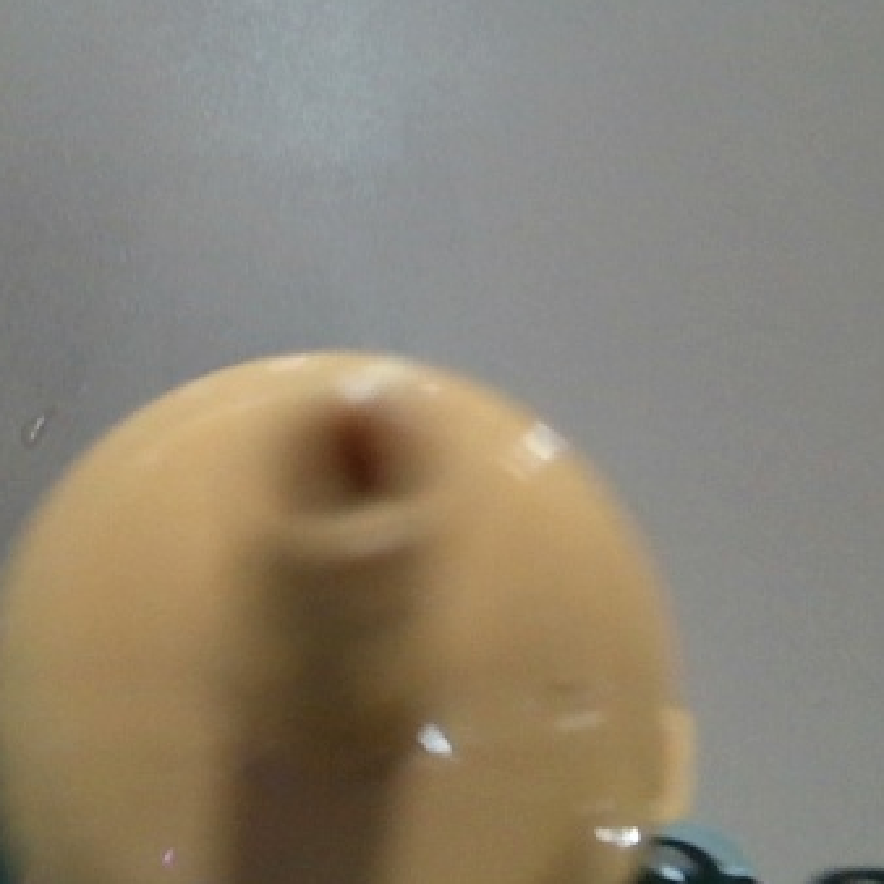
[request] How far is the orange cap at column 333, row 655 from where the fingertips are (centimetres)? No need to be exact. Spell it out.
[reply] Two centimetres
